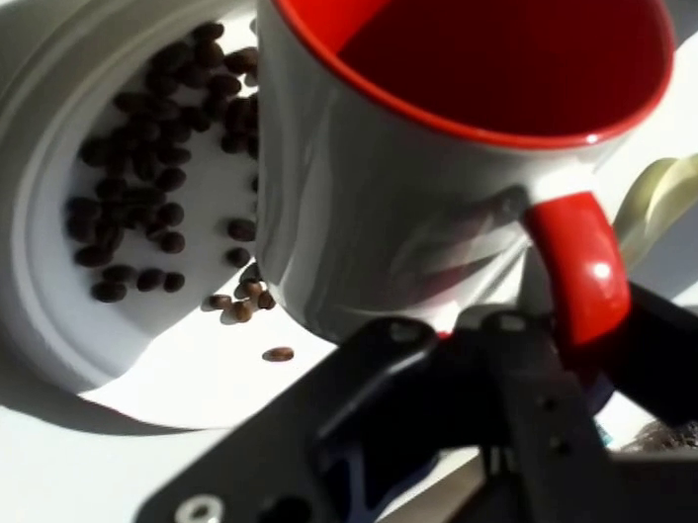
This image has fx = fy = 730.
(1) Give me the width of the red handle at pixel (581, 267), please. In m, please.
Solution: 0.014 m
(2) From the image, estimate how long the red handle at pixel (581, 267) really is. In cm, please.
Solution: 2.6 cm
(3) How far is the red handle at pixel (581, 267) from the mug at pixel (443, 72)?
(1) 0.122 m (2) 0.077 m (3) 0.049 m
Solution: (2)
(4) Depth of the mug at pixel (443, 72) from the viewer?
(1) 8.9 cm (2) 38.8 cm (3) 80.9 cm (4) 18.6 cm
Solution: (4)
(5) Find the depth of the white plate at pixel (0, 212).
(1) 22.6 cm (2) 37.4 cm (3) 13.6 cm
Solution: (1)
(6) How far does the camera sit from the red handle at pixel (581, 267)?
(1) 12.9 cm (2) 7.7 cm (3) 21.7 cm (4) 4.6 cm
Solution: (1)
